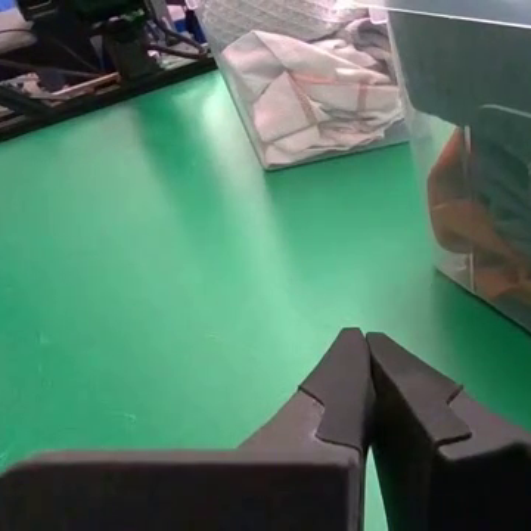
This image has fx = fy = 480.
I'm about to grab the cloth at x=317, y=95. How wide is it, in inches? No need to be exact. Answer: Probably around 4 in.
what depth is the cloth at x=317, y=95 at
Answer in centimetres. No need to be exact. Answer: Looks like 36 cm.
